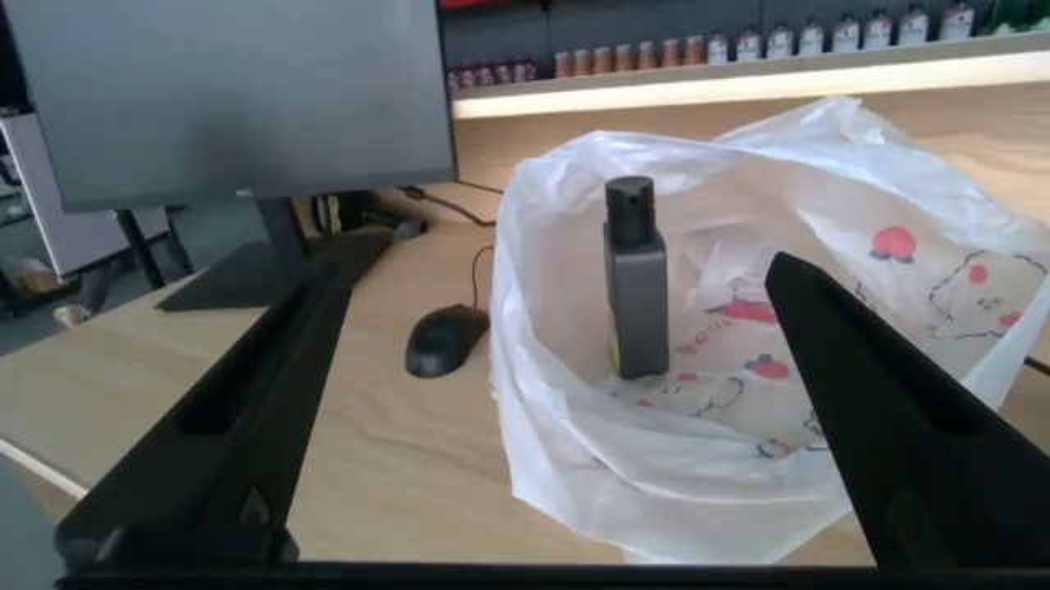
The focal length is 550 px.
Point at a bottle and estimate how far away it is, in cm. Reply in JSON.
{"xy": [634, 287], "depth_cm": 35.3}
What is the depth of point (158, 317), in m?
0.596
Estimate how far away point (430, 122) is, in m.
0.546
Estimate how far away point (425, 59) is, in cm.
53.3
